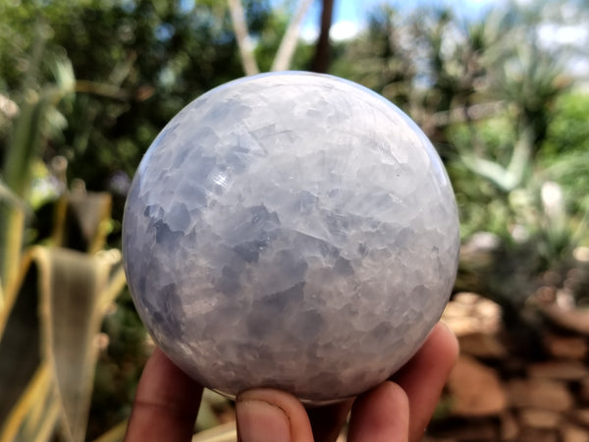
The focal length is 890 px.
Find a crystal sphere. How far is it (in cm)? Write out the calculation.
Pixel: (291, 238)
Edge pixels: (123, 235), (458, 238)
Size in the image = √((458 - 123)² + (238 - 235)²) = 335 px
True size ≈ 8.5 cm
Depth = focal length × true size / size in the image = 890 × 8.5 / 335 = 22.6 cm
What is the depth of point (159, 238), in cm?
22.8
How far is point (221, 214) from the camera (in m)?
0.22
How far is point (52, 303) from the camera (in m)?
0.30
